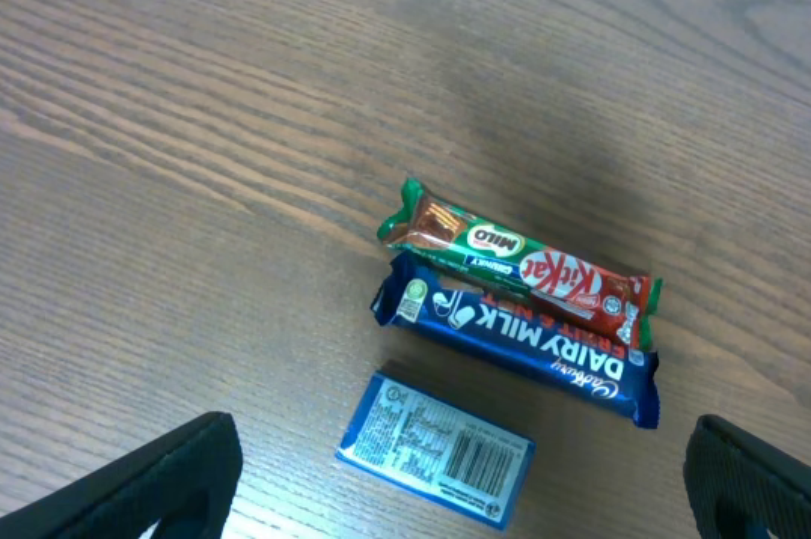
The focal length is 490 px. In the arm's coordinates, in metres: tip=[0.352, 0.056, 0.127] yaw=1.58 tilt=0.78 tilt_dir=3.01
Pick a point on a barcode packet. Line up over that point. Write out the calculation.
Barcode packet: at (427, 446)
Going straight down, the gripper lands at: (417, 433)
Offset right in the picture: about 0.004 m
Offset up in the picture: about -0.005 m
Picture right, in the arm's axes = (cos(yaw), sin(yaw)) = (cos(1.58), sin(1.58)) = (-0.009, 1.000)
Picture up, in the arm's axes = (-sin(yaw), cos(yaw)) = (-1.000, -0.009)
Move = offset right * picture right + offset up * picture up = 0.004 * (-0.009, 1.000) + (-0.005) * (-1.000, -0.009) = (0.005, 0.004) m
New position = tip + move = (0.352, 0.056) + (0.005, 0.004) = (0.357, 0.060) m
Distance to move = sqrt(0.005^2 + 0.004^2) = 0.006 m
Lined up already (within 0.02 m)? 0.006 < 0.02, so yes
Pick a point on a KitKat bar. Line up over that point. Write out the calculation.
KitKat bar: at (603, 300)
Going straight down, the gripper lands at: (417, 433)
Offset right in the picture: about 0.087 m
Offset up in the picture: about 0.061 m
Picture right, in the arm's axes = (cos(yaw), sin(yaw)) = (cos(1.58), sin(1.58)) = (-0.009, 1.000)
Picture up, in the arm's axes = (-sin(yaw), cos(yaw)) = (-1.000, -0.009)
Move = offset right * picture right + offset up * picture up = 0.087 * (-0.009, 1.000) + 0.061 * (-1.000, -0.009) = (-0.062, 0.086) m
New position = tip + move = (0.352, 0.056) + (-0.062, 0.086) = (0.290, 0.142) m
Distance to move = sqrt((-0.062)^2 + 0.086^2) = 0.106 m
Lined up already (within 0.02 m)? 0.106 >= 0.02, so no
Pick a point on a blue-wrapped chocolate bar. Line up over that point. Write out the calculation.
Blue-wrapped chocolate bar: at (490, 327)
Going straight down, the gripper lands at: (417, 433)
Offset right in the picture: about 0.031 m
Offset up in the picture: about 0.048 m
Picture right, in the arm's axes = (cos(yaw), sin(yaw)) = (cos(1.58), sin(1.58)) = (-0.009, 1.000)
Picture up, in the arm's axes = (-sin(yaw), cos(yaw)) = (-1.000, -0.009)
Move = offset right * picture right + offset up * picture up = 0.031 * (-0.009, 1.000) + 0.048 * (-1.000, -0.009) = (-0.048, 0.031) m
New position = tip + move = (0.352, 0.056) + (-0.048, 0.031) = (0.304, 0.087) m
Distance to move = sqrt((-0.048)^2 + 0.031^2) = 0.057 m
Lined up already (within 0.02 m)? 0.057 >= 0.02, so no
